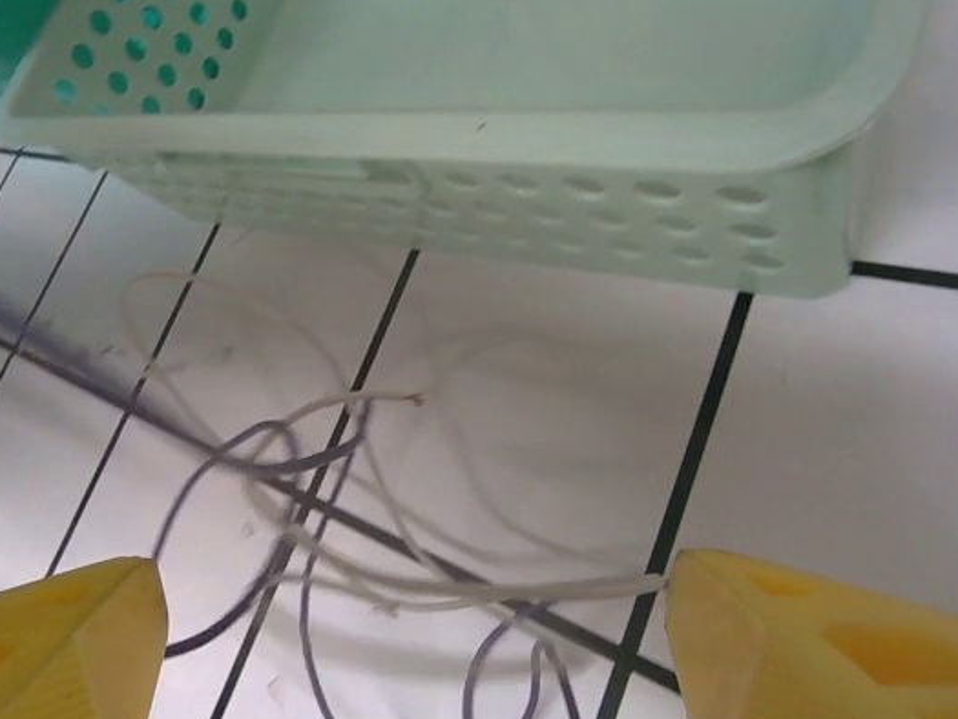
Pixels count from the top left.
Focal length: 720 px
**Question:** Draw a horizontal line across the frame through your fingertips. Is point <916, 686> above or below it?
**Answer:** below

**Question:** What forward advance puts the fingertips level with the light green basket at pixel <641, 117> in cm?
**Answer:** 4.4

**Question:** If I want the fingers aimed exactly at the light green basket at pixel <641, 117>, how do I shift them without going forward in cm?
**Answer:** right 3.5 and up 5.2

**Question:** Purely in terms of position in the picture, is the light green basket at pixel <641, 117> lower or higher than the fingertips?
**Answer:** higher

